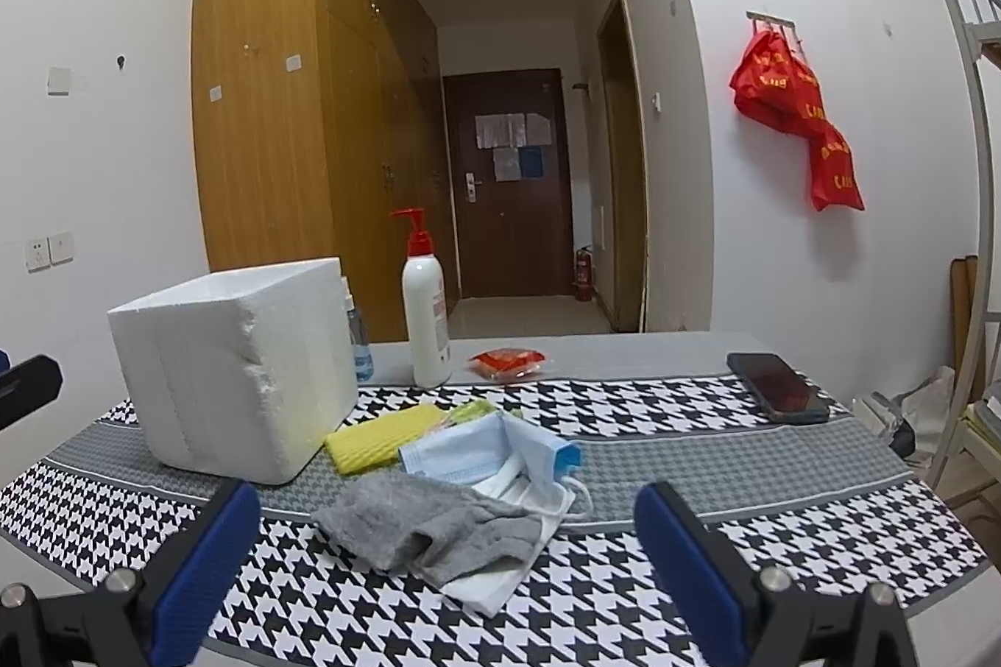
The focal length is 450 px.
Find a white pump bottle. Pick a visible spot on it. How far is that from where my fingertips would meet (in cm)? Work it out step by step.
Where the fingertips would meet: at (449, 477), depth ≈ 12.9 cm
White pump bottle: at (424, 308), depth ≈ 48.1 cm
Forward = object depth − fingertip depth = 48.1 − 12.9 = 35.2 cm
Right of the fingertips ≈ -2.4 cm
Down from the fingertips ≈ -8.4 cm
Total distance = √(forward² + right² + down²) = √(35.2² + (-2.4)² + (-8.4)²) = 36.3 cm
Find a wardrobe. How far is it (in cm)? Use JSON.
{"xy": [298, 146], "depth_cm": 141.9}
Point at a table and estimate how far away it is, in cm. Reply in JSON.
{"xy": [813, 462], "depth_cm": 27.8}
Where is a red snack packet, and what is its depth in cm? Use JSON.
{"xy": [508, 361], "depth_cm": 50.5}
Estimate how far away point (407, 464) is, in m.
0.307
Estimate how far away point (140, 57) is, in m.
1.073
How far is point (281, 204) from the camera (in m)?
1.506
